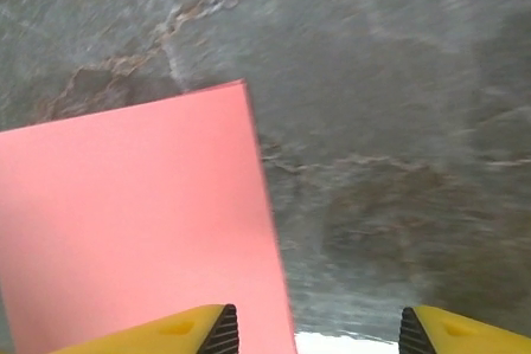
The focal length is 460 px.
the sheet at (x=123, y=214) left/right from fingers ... left: 5.7 cm
